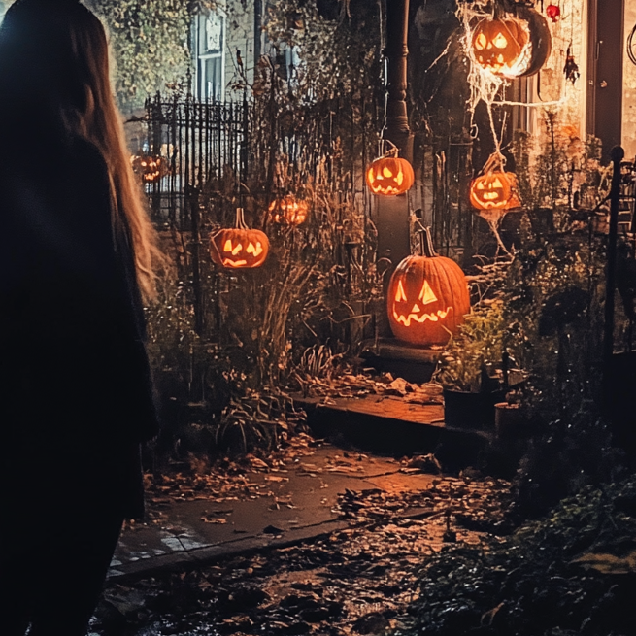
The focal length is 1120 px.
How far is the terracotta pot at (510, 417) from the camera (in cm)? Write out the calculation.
Edge pixels: (494, 420), (530, 420)
True span ≈ 21.4 cm
Span in the image = 530 - 494 = 36 px
Distance from the camera = focal length * true span / span in the image = 1120 * 21.4 / 36 = 665.8 cm
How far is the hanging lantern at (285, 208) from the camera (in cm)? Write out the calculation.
Edge pixels: (267, 210), (308, 210)
True span ≈ 32.4 cm
Span in the image = 308 - 267 = 41 px
Distance from the camera = focal length * true span / span in the image = 1120 * 32.4 / 41 = 885.1 cm
